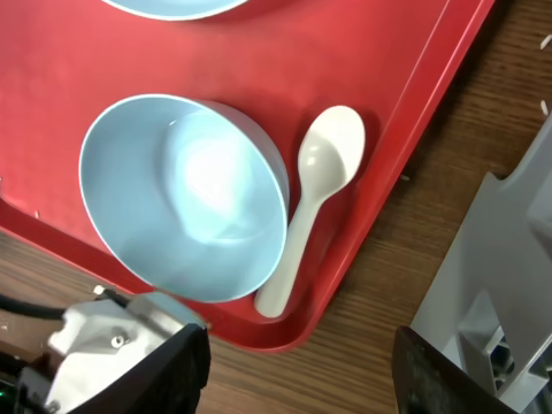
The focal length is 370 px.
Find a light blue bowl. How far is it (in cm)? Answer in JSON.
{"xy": [186, 188], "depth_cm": 23.8}
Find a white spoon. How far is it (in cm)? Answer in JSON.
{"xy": [331, 147], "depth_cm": 19.6}
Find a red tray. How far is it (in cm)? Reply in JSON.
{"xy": [38, 61], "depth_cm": 23.1}
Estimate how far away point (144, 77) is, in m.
0.217
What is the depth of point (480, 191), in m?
0.194
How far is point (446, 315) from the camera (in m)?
0.198
